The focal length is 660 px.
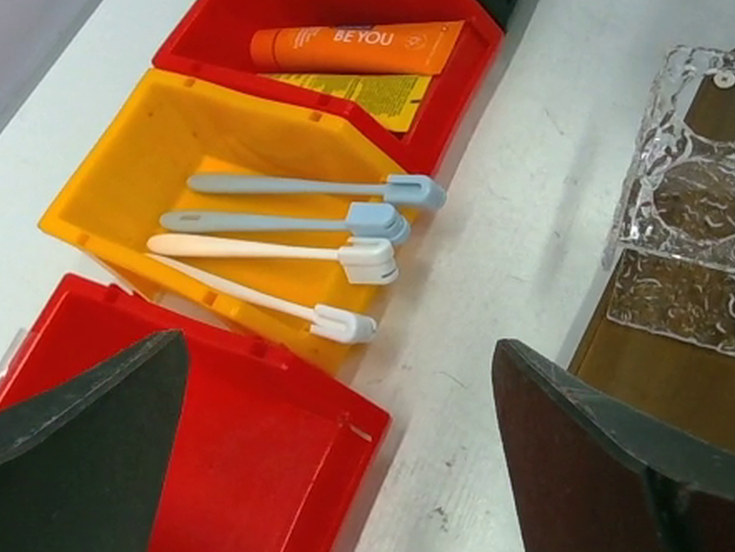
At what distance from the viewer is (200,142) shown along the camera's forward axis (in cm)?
44.1

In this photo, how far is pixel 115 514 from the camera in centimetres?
10.9

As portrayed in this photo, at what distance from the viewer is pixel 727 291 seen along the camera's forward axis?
1.047 feet

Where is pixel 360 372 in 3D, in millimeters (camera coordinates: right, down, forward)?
(-4, 54, 369)

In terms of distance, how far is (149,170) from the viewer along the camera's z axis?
1.346 feet

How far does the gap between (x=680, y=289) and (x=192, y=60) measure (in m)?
0.299

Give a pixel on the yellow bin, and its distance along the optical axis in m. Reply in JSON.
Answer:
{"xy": [120, 187], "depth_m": 0.393}

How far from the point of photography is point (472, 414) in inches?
13.61

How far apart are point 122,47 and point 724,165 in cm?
45.6

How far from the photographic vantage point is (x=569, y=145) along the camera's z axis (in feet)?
1.318

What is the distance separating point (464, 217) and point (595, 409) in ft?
0.995

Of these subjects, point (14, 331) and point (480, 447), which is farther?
point (14, 331)

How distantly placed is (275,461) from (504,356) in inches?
9.54

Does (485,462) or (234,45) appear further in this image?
(234,45)

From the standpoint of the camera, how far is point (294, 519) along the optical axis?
298mm

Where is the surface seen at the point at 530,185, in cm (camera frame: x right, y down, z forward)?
(9.8, -5.4, 39.6)

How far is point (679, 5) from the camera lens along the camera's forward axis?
42.8cm

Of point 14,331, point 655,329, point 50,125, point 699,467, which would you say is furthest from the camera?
point 50,125
